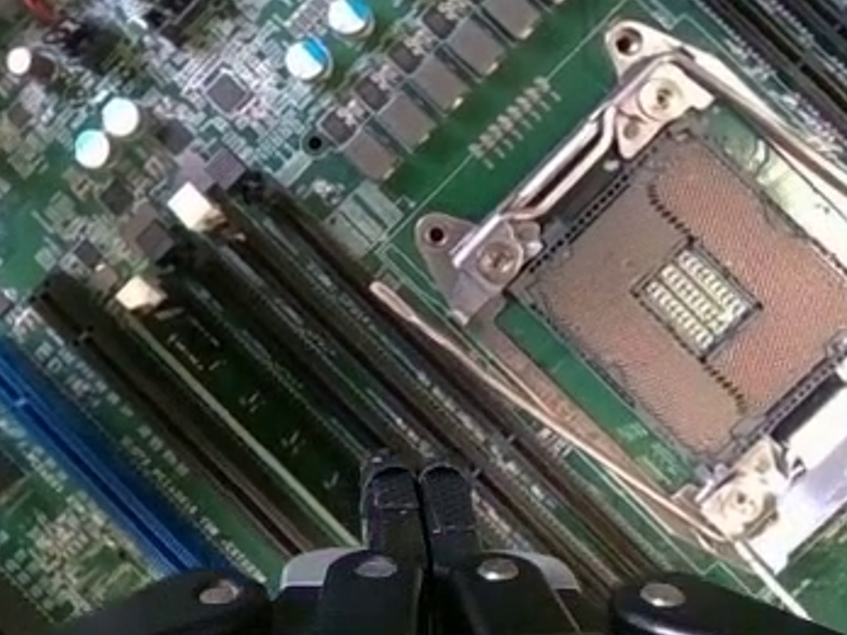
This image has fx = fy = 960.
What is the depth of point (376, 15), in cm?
20.4
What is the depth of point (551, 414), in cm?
20.1
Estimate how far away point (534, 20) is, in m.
0.193
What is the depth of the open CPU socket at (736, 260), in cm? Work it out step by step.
Real span ~ 6.4 cm
Edges: (625, 397), (823, 154)
Span in pixels = sqrt((823 - 625)**2 + (397 - 154)**2) = 313 px
Depth = focal length * real span / span in pixels = 960 * 6.4 / 313 = 19.6 cm
